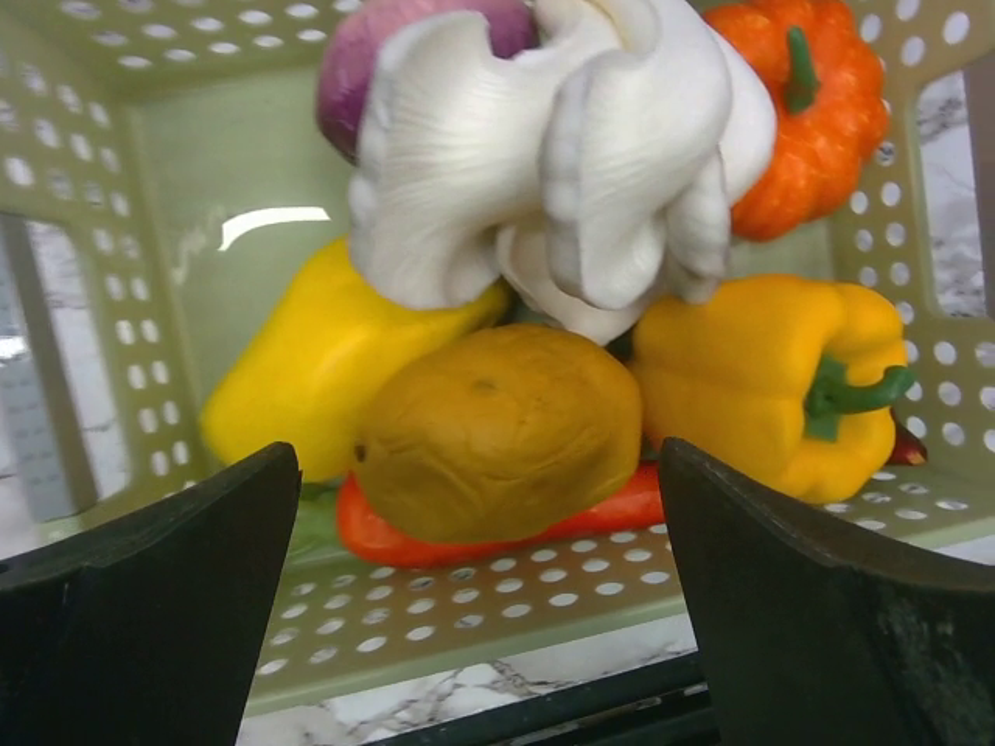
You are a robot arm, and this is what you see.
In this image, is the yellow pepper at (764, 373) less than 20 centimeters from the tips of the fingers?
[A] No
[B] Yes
[B]
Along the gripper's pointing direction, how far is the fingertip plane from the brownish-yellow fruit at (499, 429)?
0.9 centimeters
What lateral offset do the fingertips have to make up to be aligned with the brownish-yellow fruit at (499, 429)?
0.6 centimeters right
